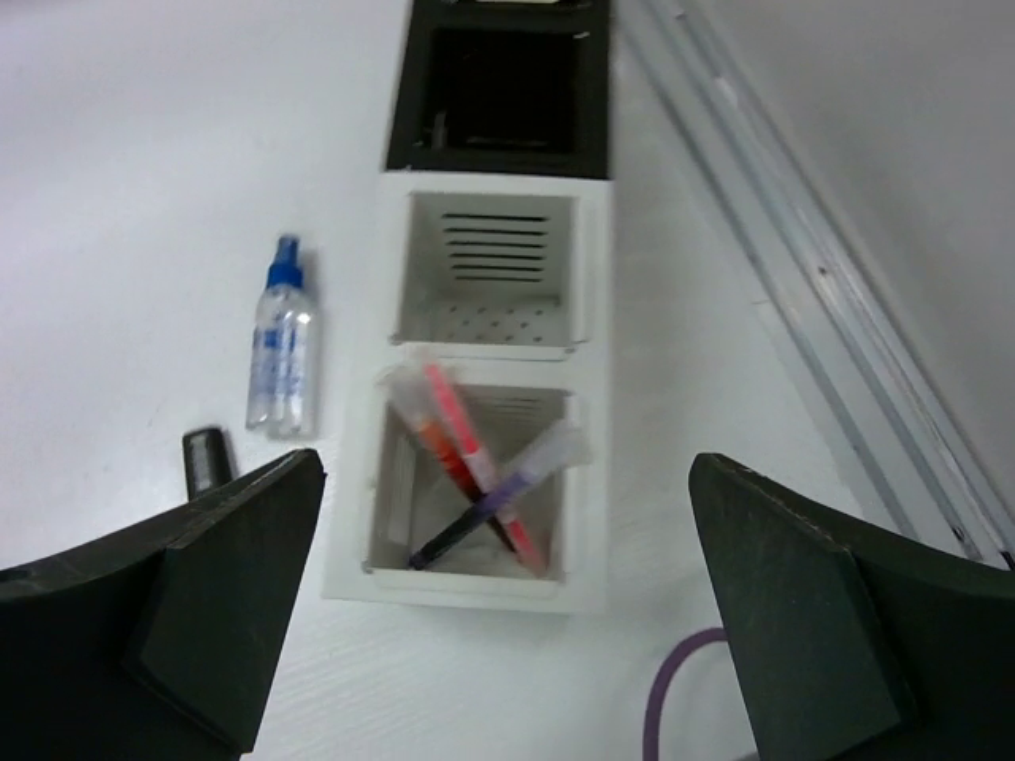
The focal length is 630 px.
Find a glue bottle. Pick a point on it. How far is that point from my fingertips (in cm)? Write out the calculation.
Where the fingertips would meet: at (502, 465), depth ≈ 14.9 cm
Glue bottle: at (283, 357), depth ≈ 37.5 cm
Ahead = object depth - fingertip depth = 37.5 - 14.9 = 22.6 cm
Right of the fingertips ≈ -13.2 cm
Down from the fingertips ≈ -3.3 cm
Straight-line distance = √(ahead² + right² + down²) = √(22.6² + (-13.2)² + (-3.3)²) = 26.4 cm
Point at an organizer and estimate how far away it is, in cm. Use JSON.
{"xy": [494, 354], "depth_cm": 25.5}
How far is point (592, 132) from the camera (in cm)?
29.1
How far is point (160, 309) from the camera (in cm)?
41.0
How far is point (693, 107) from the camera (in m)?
0.476
